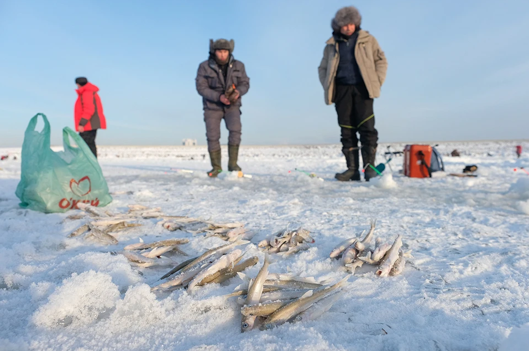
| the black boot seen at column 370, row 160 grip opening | 0.11 m |
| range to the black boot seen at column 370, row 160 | 3.83 m |
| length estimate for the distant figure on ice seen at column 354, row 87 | 1.79 m |
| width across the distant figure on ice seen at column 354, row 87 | 0.59 m |
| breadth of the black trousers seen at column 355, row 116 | 0.38 m |
